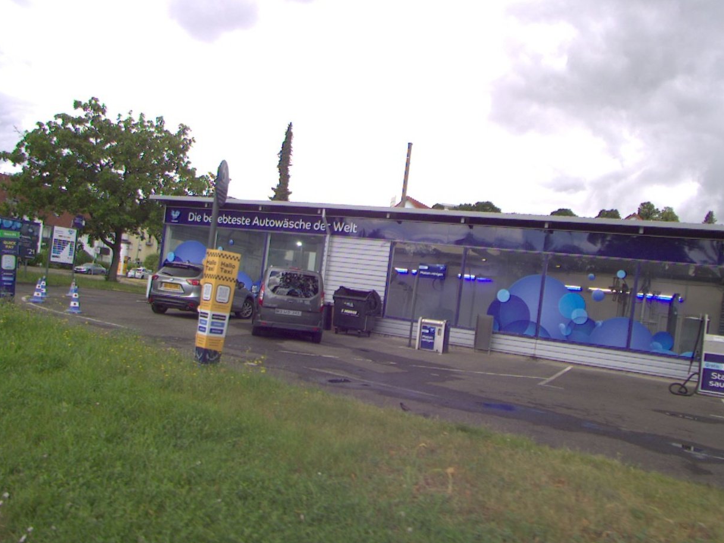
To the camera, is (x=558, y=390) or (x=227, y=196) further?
(x=558, y=390)

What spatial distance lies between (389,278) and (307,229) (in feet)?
11.9

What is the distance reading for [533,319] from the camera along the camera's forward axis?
17.3m

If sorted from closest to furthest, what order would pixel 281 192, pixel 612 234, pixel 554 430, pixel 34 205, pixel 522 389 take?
1. pixel 554 430
2. pixel 522 389
3. pixel 612 234
4. pixel 34 205
5. pixel 281 192

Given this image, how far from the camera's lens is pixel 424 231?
1900cm

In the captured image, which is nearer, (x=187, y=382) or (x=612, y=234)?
(x=187, y=382)

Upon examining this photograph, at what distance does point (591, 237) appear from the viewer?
16.7 m

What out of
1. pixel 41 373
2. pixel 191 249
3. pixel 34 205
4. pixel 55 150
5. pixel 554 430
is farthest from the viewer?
pixel 55 150

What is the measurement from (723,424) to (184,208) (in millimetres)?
19620

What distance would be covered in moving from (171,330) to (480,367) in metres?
7.55

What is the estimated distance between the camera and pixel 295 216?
2122 centimetres

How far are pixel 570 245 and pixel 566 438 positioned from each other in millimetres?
11155

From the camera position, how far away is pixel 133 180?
31355 millimetres

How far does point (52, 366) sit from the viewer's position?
602 cm

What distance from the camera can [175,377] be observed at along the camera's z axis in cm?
610

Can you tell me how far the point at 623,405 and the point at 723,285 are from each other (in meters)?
11.7

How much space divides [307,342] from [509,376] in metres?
5.17

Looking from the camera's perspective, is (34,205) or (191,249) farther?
(34,205)

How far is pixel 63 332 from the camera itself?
803 cm

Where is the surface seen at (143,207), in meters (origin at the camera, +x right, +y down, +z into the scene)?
(-13.91, -3.85, 38.13)

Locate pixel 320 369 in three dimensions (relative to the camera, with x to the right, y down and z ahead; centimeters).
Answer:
(-72, 167, 1040)

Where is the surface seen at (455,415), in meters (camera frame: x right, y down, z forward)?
(1.21, 1.78, 7.40)

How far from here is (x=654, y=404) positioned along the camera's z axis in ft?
37.0
